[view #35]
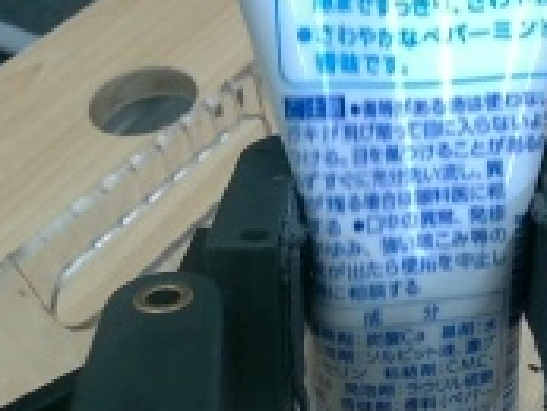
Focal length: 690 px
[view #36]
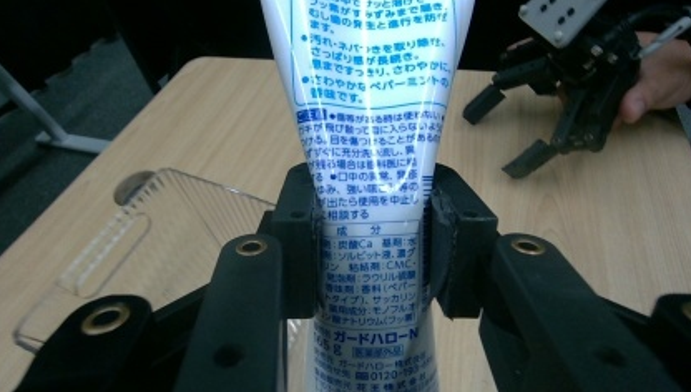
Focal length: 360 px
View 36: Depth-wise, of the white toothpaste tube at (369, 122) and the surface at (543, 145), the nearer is the white toothpaste tube at (369, 122).
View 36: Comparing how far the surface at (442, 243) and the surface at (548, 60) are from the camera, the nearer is the surface at (442, 243).
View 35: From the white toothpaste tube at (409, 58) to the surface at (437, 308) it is 1.3 inches.
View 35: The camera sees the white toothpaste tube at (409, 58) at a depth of 3.3 inches.
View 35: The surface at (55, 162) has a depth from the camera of 12.1 inches.
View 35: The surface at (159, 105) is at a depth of 12.8 inches.
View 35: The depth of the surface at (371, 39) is 3.3 inches.
